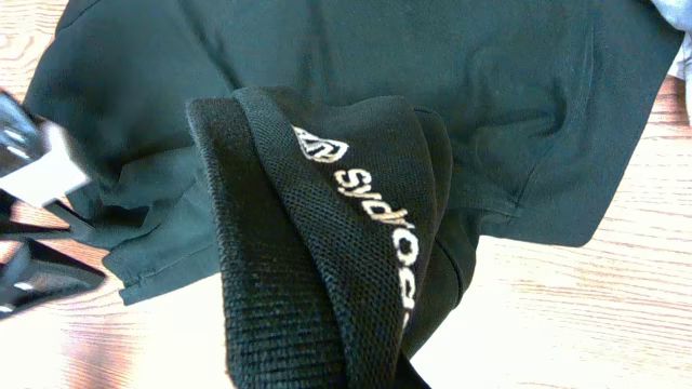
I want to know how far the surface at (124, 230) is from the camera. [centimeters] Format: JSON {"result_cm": 36.8}
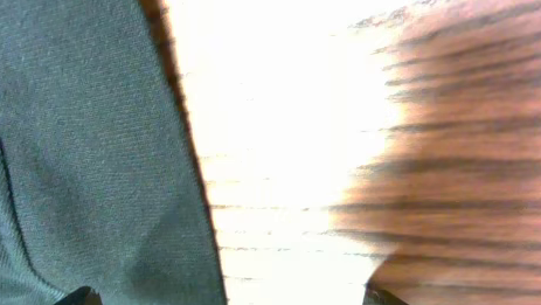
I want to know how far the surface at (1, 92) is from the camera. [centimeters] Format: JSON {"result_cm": 10.2}
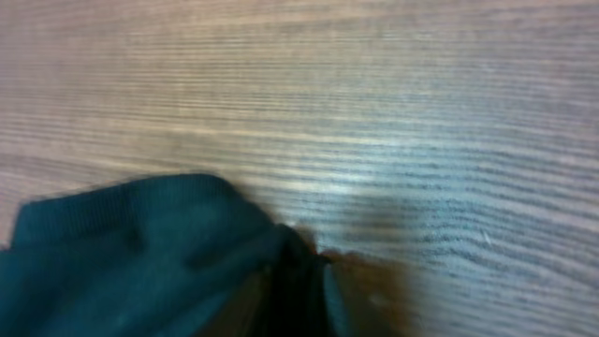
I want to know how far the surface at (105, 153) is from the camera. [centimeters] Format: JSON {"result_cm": 15.7}
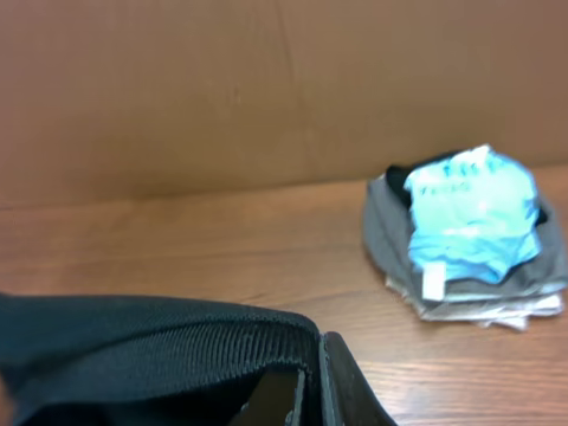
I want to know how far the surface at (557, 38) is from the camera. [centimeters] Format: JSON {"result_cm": 53.8}
